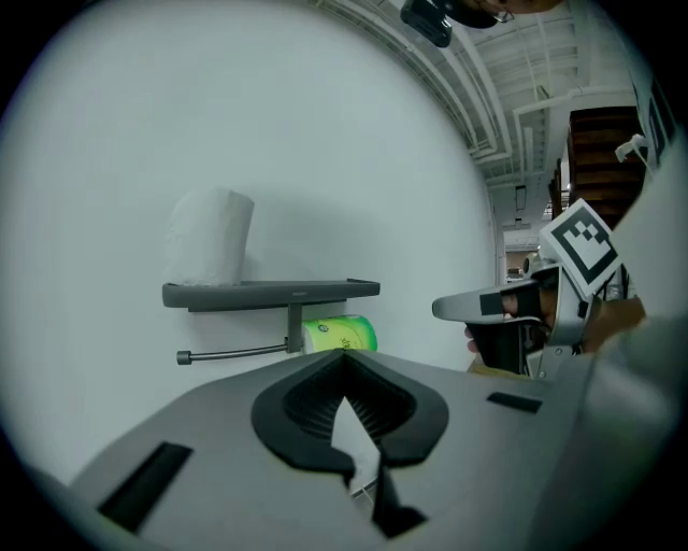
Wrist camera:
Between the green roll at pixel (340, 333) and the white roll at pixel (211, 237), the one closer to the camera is the white roll.
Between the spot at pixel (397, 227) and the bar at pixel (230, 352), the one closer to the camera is the bar at pixel (230, 352).
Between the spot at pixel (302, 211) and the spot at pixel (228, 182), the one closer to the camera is the spot at pixel (228, 182).
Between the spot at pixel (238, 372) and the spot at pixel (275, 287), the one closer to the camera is the spot at pixel (275, 287).
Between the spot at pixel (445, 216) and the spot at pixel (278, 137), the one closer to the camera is the spot at pixel (278, 137).
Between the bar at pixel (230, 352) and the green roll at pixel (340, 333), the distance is 13.8cm.
